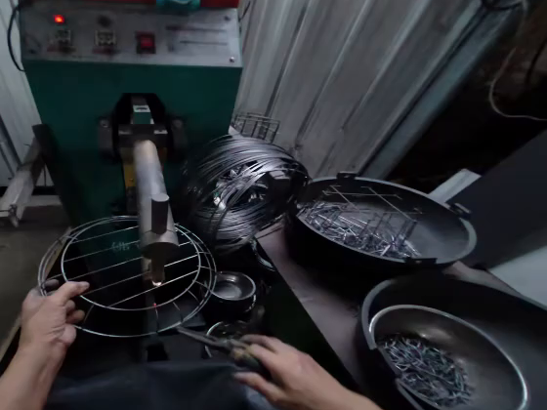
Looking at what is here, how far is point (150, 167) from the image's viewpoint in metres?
0.411

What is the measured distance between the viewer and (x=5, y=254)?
3.419ft

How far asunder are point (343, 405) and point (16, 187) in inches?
21.55

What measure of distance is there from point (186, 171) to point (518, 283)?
205.4 cm

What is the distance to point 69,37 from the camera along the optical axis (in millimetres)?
423

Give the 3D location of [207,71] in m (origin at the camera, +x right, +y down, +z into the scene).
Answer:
(-0.116, -0.301, 0.527)

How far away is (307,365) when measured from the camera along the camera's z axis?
0.353 meters

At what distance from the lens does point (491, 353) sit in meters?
0.658

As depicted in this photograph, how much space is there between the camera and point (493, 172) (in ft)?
6.405

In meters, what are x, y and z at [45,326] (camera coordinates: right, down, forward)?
(-0.240, 0.175, 0.272)

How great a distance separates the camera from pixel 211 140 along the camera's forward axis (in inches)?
23.60

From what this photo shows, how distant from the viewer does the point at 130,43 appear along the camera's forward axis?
46.0 cm

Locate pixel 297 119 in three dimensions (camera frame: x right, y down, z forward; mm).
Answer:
(80, -497, 1468)

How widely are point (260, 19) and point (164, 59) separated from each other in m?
0.737

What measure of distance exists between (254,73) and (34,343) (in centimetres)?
124.7

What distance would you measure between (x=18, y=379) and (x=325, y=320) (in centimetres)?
55.6

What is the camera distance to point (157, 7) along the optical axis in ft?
1.572

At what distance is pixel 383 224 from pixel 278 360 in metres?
0.690
